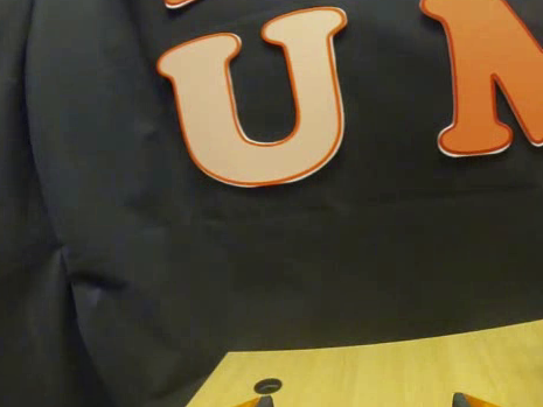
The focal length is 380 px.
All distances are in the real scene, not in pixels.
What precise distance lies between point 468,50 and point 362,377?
644 mm

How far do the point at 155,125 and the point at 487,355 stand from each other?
0.75m

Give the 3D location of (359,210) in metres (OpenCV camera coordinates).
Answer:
(0.140, 0.012, 0.590)

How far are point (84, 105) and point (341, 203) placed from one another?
0.46m

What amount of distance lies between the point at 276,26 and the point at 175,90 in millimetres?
199

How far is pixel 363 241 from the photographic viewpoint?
0.60 meters

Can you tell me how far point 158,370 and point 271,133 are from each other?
1.725ft

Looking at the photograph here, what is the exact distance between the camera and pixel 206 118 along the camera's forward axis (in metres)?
0.60

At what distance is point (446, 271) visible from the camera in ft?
1.89

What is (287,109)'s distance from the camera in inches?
22.22

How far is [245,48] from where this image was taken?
0.56 m

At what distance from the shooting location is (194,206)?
0.66 meters

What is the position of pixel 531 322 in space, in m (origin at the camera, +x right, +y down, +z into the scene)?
(0.501, 0.261, 0.564)

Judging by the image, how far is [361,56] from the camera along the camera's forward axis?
20.38 inches

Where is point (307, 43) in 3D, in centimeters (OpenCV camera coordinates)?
(4.2, -28.0, 52.7)

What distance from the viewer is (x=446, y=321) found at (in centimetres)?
59.9

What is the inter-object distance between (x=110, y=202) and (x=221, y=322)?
347 millimetres

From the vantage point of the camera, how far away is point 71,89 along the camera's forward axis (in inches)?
20.06
